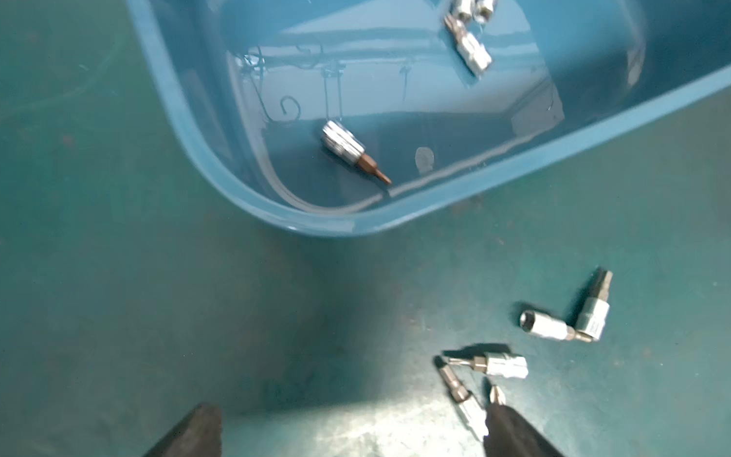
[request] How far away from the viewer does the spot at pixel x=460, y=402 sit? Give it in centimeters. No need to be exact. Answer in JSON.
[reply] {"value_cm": 15}
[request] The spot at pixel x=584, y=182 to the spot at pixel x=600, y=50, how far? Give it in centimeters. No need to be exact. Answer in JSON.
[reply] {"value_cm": 7}
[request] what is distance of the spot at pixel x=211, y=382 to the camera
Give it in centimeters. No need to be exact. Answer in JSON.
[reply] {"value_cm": 14}
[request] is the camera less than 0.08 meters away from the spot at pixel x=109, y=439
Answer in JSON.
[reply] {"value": false}
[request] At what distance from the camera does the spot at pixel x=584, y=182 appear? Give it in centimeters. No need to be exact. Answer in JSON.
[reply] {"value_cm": 18}
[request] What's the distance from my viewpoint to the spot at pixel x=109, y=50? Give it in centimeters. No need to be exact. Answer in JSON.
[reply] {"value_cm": 15}
